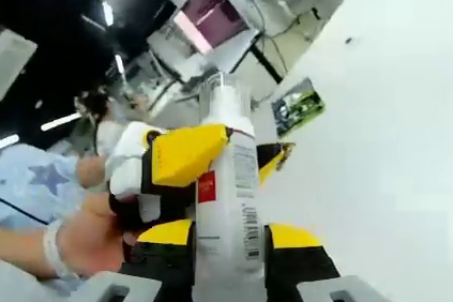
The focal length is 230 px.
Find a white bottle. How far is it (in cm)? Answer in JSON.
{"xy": [227, 220], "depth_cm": 9.3}
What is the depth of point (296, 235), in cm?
8.8
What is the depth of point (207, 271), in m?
0.088
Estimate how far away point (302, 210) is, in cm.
28.4
